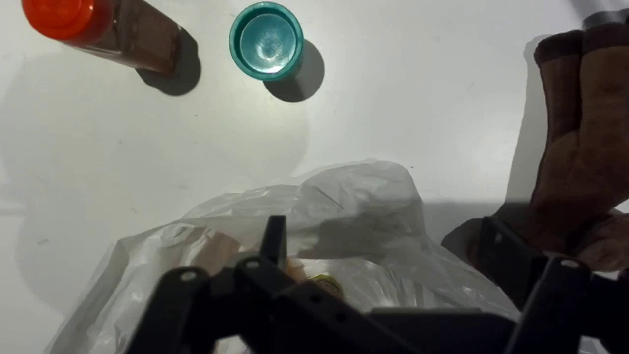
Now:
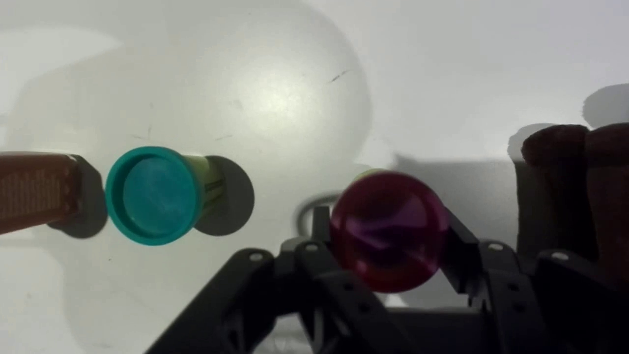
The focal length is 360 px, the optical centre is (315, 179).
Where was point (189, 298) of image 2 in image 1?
[259, 152]
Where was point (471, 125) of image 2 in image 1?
[499, 31]
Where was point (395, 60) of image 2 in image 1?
out of view
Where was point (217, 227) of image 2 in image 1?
[289, 96]
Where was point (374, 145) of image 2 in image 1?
[424, 40]
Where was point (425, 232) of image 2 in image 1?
moved
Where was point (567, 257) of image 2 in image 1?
on the gripper
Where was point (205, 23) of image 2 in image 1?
out of view
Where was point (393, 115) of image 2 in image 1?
[442, 18]
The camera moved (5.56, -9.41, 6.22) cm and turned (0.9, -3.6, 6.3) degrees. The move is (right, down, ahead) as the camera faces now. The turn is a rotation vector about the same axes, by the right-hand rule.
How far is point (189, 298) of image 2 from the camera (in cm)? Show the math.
Same point in image 1: (259, 152)
Lens distortion: small
Without the rotation = (259, 152) rotated by (-0.9, 3.6, -6.3) degrees = (280, 163)
Parallax in y = 163 - 298 = -135 px
Pixels from centre = 163 - 179 = -16 px
Depth = (focal length * move down - pixels from centre * move ahead) / parallax = (360 * (-9.41) - (-16) * 6.22) / (-135) = (-3387.6 - (-99.52)) / (-135) = -3288.08 / (-135) = 24.4 cm
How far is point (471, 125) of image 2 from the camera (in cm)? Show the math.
Same point in image 1: (499, 31)
Lens distortion: small
Without the rotation = (499, 31) rotated by (-0.9, 3.6, -6.3) degrees = (509, 12)
Parallax in y = 12 - 125 = -113 px
Pixels from centre = 12 - 179 = -167 px
Depth = (focal length * move down - pixels from centre * move ahead) / parallax = (360 * (-9.41) - (-167) * 6.22) / (-113) = (-3387.6 - (-1038.74)) / (-113) = -2348.86 / (-113) = 20.8 cm
